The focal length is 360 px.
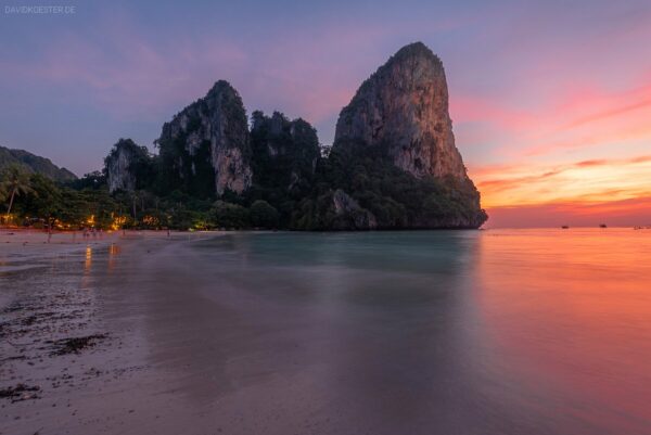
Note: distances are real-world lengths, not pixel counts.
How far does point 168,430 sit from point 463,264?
991 inches

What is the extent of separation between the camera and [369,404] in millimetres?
4605

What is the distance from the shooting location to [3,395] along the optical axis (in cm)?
454

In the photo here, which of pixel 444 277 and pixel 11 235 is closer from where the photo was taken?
pixel 444 277

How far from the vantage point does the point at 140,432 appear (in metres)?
3.86

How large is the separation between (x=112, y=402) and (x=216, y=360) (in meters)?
1.79

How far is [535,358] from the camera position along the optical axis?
21.7 ft

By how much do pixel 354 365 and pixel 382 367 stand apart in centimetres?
47

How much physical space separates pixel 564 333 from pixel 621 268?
71.7ft

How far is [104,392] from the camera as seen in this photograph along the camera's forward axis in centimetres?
475

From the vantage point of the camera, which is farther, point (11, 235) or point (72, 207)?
point (72, 207)

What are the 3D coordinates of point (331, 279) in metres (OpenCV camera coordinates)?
(0.29, 3.04, 17.67)

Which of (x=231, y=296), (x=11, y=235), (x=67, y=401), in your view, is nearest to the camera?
(x=67, y=401)

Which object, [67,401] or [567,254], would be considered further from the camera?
[567,254]

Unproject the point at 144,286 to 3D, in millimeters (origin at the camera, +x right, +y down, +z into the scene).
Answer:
(-7062, 2714, 14055)

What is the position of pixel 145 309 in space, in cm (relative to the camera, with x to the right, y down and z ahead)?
(-499, 256, 998)

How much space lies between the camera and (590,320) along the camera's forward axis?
9.80 m

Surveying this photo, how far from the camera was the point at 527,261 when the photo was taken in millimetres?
28859

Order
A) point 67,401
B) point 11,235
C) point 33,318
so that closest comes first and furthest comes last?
point 67,401 < point 33,318 < point 11,235

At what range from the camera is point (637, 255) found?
119 feet

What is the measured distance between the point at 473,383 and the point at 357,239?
68.9 meters

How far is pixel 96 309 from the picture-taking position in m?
9.77

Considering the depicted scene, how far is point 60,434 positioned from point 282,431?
7.65ft
